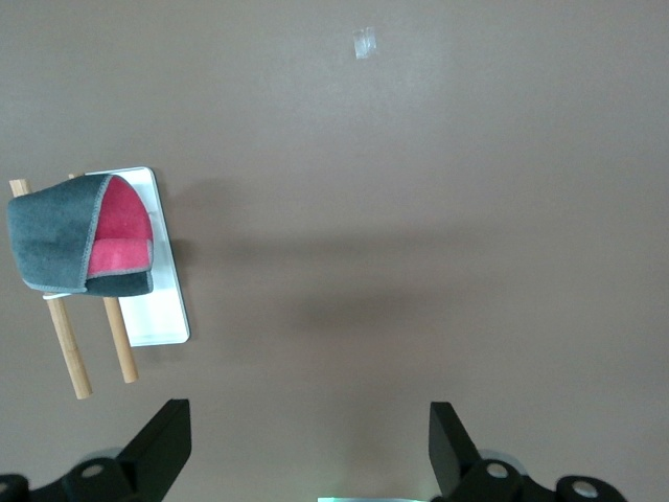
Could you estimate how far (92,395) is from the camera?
0.607 metres

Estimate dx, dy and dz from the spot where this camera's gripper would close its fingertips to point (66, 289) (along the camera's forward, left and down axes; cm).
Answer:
(24.3, 26.5, -2.8)

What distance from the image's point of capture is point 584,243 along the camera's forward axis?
19.72 inches

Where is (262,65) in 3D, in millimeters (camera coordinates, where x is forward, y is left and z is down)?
(471, 87, -222)

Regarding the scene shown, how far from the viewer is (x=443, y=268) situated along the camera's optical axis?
1.709 ft

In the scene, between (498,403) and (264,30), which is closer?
(264,30)

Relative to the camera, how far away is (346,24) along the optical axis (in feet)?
1.489

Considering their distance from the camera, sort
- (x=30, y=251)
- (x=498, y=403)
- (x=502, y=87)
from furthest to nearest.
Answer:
(x=498, y=403) → (x=502, y=87) → (x=30, y=251)

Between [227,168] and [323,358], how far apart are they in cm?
28.4

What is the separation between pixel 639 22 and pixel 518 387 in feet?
1.501

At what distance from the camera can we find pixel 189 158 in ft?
1.657

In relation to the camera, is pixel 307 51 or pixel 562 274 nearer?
pixel 307 51

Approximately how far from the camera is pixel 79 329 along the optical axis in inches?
22.78

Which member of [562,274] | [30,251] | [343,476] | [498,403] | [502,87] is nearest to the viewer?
[30,251]

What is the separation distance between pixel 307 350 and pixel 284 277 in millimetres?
110

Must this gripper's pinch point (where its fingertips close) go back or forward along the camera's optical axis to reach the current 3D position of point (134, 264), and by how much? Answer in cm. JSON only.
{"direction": "forward", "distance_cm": 27.0}

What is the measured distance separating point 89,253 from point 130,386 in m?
0.278

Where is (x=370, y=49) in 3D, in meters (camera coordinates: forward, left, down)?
(0.459, -0.037, -0.234)

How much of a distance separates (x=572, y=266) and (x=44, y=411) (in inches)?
31.14

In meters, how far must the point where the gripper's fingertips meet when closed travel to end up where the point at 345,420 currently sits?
0.463

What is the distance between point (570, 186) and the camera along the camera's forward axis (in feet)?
1.589

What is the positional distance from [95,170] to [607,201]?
2.102 feet

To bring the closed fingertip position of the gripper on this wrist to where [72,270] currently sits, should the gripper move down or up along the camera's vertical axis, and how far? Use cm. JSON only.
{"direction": "up", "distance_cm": 4.7}

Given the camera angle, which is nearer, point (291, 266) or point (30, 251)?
point (30, 251)

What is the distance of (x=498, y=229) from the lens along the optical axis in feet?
1.652

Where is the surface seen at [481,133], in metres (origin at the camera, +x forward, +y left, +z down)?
(0.475, -0.169, -0.144)

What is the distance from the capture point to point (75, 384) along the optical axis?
0.447 metres
